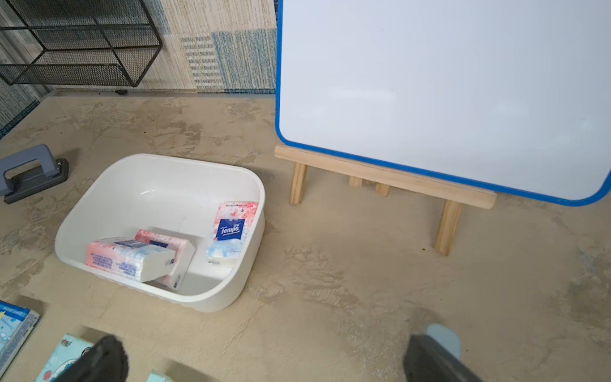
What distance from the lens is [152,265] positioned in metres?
0.30

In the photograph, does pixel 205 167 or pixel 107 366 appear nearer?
pixel 107 366

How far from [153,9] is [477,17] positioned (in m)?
0.53

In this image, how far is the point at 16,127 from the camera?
598mm

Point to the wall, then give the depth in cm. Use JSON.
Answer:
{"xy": [207, 6], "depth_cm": 50.9}

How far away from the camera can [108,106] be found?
61.7cm

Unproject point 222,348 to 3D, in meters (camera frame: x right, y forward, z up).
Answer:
(-0.089, 0.313, -0.155)

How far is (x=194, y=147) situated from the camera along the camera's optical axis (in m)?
0.51

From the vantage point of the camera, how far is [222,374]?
0.980 ft

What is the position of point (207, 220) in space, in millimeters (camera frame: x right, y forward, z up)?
(-139, 408, -38)

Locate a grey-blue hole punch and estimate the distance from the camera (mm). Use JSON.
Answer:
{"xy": [29, 173], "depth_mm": 477}

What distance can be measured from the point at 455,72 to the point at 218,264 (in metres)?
0.31

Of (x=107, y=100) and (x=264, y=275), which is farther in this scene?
(x=107, y=100)

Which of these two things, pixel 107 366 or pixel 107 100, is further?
pixel 107 100

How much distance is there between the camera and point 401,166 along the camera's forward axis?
1.078 ft

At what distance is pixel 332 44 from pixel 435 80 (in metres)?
0.10

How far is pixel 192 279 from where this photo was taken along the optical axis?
1.168ft

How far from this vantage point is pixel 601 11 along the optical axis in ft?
0.77

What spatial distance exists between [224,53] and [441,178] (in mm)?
451
